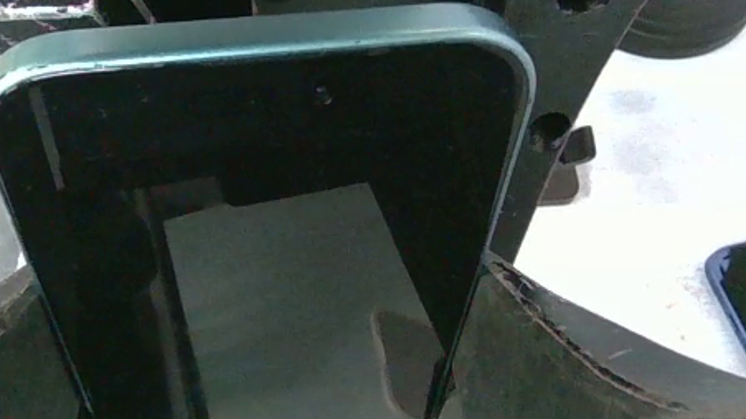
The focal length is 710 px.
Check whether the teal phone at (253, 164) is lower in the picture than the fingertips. No.
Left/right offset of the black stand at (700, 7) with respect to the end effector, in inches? The left/right displacement of the black stand at (700, 7) relative to the tool tip is 9.6 in right.
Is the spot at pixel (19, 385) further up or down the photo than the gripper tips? In the photo, the spot at pixel (19, 385) appears further down.
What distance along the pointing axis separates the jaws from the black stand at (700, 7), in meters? For the fingertips to be even with the black stand at (700, 7), the arm must advance 0.242 m.
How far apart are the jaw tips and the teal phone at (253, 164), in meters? The separation between the fingertips and the teal phone at (253, 164) measures 0.057 m.
